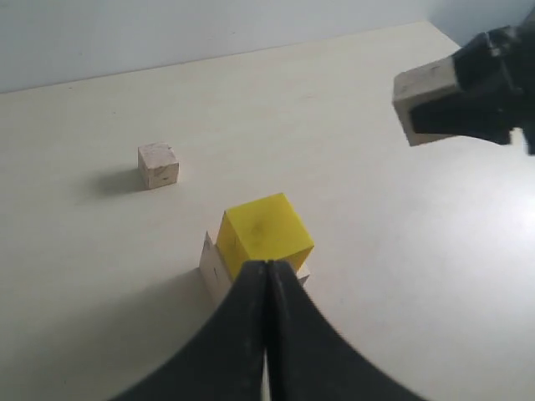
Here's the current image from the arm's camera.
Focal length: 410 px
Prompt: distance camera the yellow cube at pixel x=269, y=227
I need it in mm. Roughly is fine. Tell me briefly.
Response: From the viewpoint of this photo, the yellow cube at pixel x=269, y=227 is 356 mm away.

